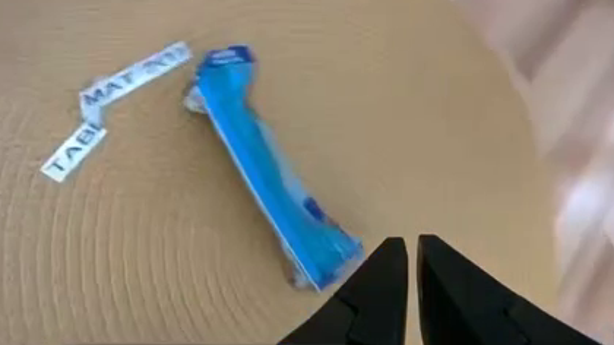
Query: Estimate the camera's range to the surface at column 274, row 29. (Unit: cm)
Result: 25.7 cm
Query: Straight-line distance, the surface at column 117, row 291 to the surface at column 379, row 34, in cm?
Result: 19.8 cm
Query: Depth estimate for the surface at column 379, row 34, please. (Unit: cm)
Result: 28.7 cm
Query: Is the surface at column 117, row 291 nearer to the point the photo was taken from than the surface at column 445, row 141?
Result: Yes
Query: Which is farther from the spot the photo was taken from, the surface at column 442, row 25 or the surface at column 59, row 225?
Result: The surface at column 442, row 25
